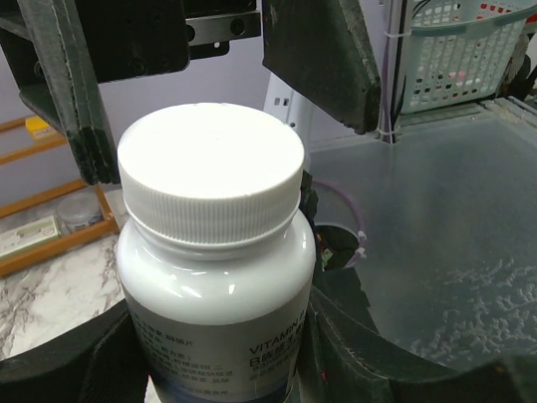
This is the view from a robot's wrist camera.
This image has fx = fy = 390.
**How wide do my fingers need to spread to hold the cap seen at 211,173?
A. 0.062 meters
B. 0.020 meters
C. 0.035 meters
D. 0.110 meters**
C

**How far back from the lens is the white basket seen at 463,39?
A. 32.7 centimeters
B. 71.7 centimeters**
B

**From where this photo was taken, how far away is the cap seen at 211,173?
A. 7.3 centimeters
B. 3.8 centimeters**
A

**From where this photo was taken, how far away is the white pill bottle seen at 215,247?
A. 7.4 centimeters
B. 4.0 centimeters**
A

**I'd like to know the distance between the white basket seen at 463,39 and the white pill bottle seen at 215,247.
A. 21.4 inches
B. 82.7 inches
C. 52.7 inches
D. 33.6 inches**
D

